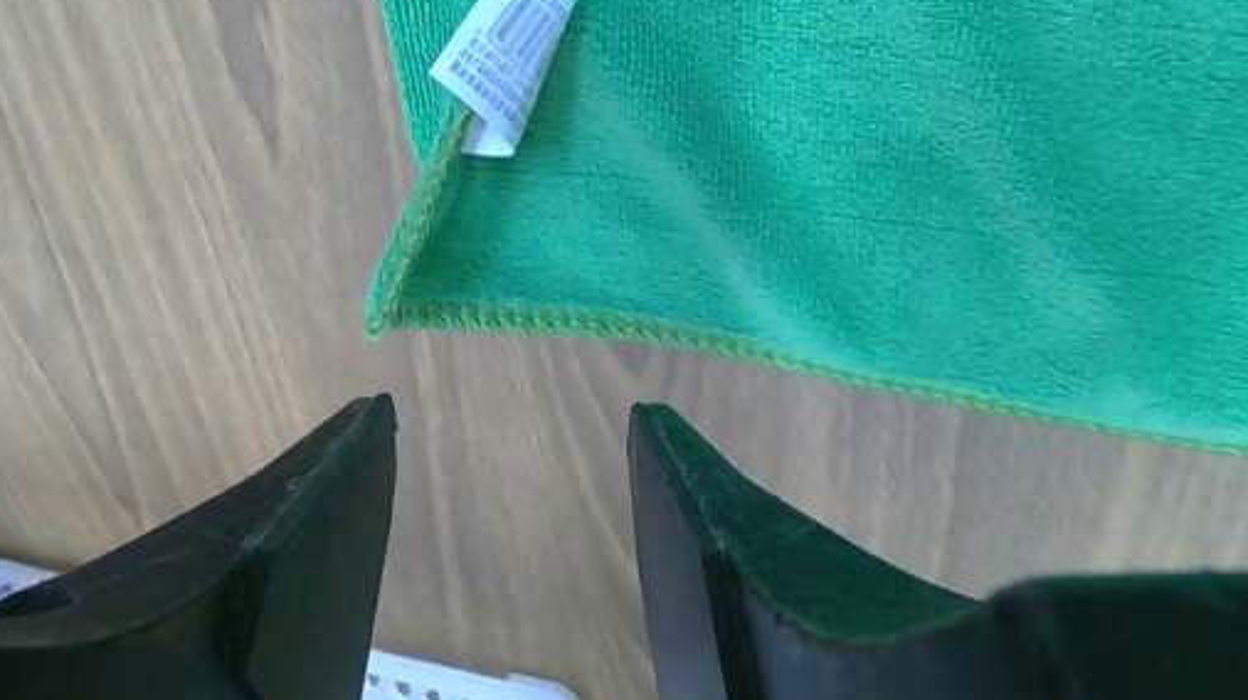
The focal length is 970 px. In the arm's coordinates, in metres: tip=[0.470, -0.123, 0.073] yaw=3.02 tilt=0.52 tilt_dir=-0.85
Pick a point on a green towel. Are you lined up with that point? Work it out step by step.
Green towel: pixel (938, 94)
Where the gripper would land: (614, 275)
Offset right in the picture ≈ 0.051 m
Offset up in the picture ≈ 0.043 m
Picture right, in the arm's axes = (cos(yaw), sin(yaw)) = (cos(3.02), sin(3.02)) = (-0.993, 0.121)
Picture up, in the arm's axes = (-sin(yaw), cos(yaw)) = (-0.121, -0.993)
Move = offset right × picture right + offset up × picture up = 0.051 × (-0.993, 0.121) + 0.043 × (-0.121, -0.993) = (-0.056, -0.037) m
Target = tip + move = (0.470, -0.123) + (-0.056, -0.037) = (0.414, -0.160) m
Length of the move = √((-0.056)² + (-0.037)²) = 0.067 m
Lined up (within 0.02 m)? 0.067 ≥ 0.02, so no
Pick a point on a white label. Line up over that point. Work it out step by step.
White label: pixel (494, 62)
Where the gripper would land: (614, 275)
Offset right in the picture ≈ -0.013 m
Offset up in the picture ≈ 0.048 m
Picture right, in the arm's axes = (cos(yaw), sin(yaw)) = (cos(3.02), sin(3.02)) = (-0.993, 0.121)
Picture up, in the arm's axes = (-sin(yaw), cos(yaw)) = (-0.121, -0.993)
Move = offset right × picture right + offset up × picture up = -0.013 × (-0.993, 0.121) + 0.048 × (-0.121, -0.993) = (0.007, -0.049) m
Target = tip + move = (0.470, -0.123) + (0.007, -0.049) = (0.477, -0.172) m
Length of the move = √(0.007² + (-0.049)²) = 0.049 m
Lined up already (within 0.02 m)? 0.049 ≥ 0.02, so no
